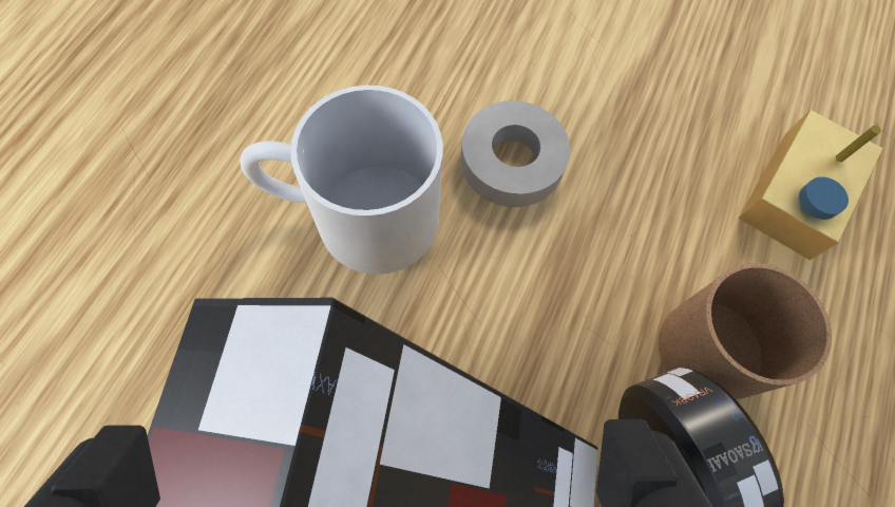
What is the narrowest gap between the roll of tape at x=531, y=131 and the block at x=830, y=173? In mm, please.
about 119 millimeters
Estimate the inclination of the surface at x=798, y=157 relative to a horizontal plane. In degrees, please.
about 0 deg
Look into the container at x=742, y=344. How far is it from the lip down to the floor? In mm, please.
about 60 millimeters
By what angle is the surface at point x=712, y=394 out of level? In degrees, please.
about 35 deg
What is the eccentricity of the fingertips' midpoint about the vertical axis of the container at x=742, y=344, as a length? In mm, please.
about 194 millimeters
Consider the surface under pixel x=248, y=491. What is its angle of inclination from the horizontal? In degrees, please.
about 30 deg
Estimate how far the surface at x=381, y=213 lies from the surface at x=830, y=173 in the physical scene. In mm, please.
about 289 millimeters
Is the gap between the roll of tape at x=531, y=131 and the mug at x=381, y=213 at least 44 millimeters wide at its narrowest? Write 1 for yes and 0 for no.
0
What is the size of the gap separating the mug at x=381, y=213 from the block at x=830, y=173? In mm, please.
about 199 millimeters
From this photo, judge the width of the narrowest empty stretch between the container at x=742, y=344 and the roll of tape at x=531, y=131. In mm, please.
about 106 millimeters
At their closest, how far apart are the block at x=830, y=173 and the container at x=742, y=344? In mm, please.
about 61 millimeters
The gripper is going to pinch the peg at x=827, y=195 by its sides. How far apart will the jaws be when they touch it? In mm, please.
about 26 millimeters
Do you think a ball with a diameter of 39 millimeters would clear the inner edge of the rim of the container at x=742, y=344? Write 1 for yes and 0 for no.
1
